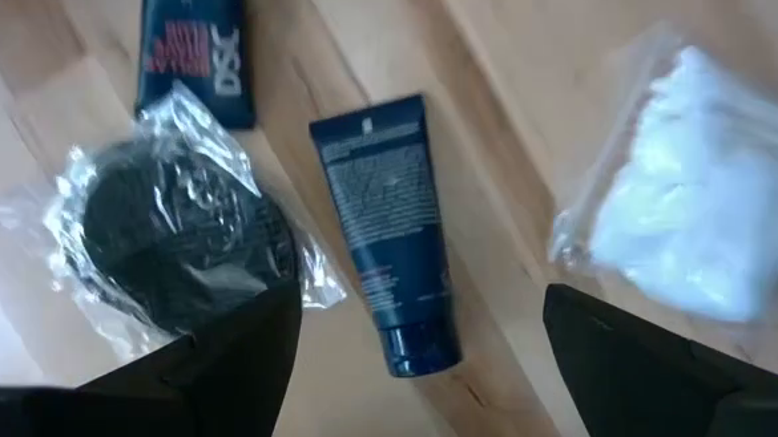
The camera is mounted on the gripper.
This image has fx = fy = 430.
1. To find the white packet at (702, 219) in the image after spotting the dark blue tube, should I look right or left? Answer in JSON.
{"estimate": "right"}
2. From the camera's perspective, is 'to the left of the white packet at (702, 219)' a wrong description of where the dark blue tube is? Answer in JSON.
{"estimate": "no"}
